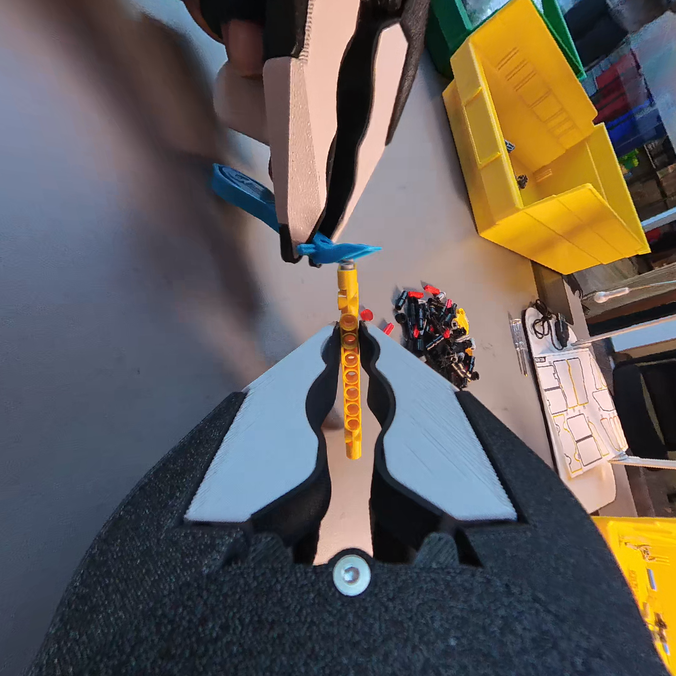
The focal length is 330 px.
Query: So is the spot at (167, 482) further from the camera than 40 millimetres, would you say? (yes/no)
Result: Yes
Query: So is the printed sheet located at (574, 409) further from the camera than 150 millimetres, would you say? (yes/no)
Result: Yes
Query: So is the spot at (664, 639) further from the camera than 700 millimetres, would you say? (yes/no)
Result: No
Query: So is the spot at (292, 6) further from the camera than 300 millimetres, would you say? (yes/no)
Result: No
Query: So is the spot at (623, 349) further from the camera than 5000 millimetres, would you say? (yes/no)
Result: No
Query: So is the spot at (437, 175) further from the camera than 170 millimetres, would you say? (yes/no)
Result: Yes
